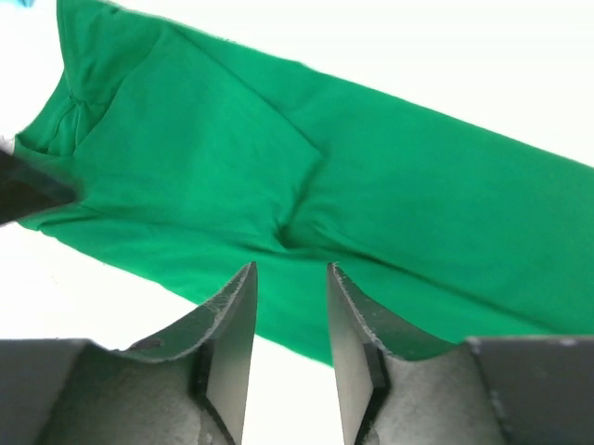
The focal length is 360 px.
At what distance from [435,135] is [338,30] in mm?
116

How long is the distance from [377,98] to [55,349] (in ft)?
0.928

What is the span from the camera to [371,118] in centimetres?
27.9

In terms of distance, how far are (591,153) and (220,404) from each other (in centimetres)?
31.0

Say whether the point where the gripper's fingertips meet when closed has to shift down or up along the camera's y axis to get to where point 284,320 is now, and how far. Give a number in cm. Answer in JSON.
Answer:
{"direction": "down", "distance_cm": 5.5}

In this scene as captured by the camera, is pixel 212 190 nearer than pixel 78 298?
Yes

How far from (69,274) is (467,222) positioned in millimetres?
338

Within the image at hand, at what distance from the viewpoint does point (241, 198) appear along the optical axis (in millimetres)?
290

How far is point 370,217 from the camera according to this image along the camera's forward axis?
0.911ft

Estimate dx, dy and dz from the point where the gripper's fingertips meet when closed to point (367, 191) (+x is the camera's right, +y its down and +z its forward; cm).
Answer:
(5.7, -4.5, 13.0)

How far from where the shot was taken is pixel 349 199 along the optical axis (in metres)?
0.280

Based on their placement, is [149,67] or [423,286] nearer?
[423,286]

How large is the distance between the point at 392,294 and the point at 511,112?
0.164 metres

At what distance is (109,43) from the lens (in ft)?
1.033

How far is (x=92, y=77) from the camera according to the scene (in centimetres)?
31.3

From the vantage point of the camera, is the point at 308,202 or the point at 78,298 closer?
the point at 308,202

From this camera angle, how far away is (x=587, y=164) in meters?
0.262

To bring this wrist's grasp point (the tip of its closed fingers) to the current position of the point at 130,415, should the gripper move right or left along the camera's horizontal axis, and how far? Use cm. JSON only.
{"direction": "left", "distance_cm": 1.9}

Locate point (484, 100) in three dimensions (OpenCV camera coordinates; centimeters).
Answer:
(14.4, -9.4, 27.4)

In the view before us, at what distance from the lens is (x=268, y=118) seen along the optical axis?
288 millimetres

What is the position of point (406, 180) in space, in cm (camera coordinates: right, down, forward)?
(8.4, -3.3, 27.6)

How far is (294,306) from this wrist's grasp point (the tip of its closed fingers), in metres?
0.140

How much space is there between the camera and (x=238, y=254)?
0.925 ft

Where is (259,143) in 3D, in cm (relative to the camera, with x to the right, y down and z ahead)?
(-2.9, -6.4, 29.0)

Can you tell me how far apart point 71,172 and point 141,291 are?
4.73 inches
